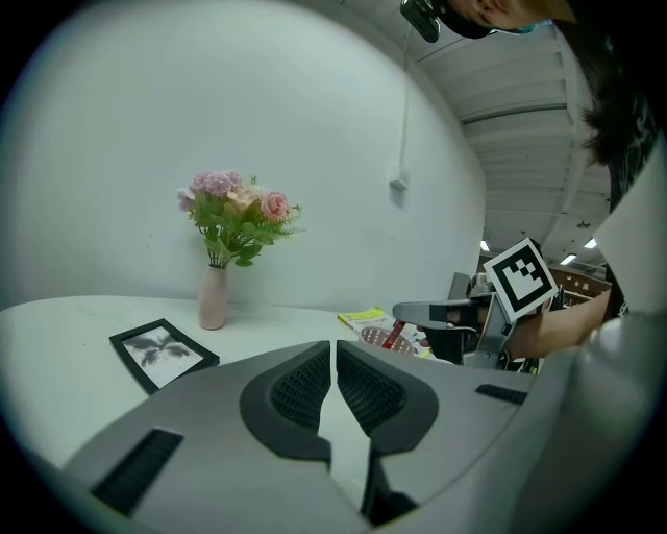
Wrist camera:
Q: Range to the spot at pixel (x=250, y=310), in millimetres? Reply in plain English.
A: About 403 millimetres.
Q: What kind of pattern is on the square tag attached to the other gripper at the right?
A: Black and white blocky squares
Q: Estimate the real-world distance between the spot at pixel (x=352, y=124) and the marker seen at (x=395, y=335). Measure in millimetres. Reply in plain English.
A: My estimate is 705 millimetres.
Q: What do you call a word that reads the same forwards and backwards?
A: A palindrome
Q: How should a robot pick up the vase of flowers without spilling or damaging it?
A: Grip the body of the vase gently below the blooms and keep it upright while lifting.
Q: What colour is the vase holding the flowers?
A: The vase is pale pink.
Q: what depth is the spot at pixel (x=372, y=352) at
Measure in millimetres. Reply in plain English.
A: Somewhere near 88 millimetres.
